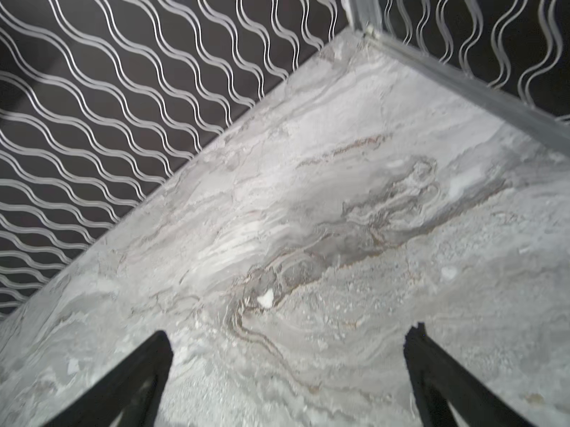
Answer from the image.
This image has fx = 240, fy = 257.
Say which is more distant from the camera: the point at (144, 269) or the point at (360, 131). The point at (144, 269).
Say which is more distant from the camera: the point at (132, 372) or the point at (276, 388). The point at (276, 388).
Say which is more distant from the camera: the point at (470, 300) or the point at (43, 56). The point at (43, 56).
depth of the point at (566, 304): 16.1 cm.
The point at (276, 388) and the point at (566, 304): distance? 23.1 cm.
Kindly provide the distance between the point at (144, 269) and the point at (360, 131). 38.7 cm.
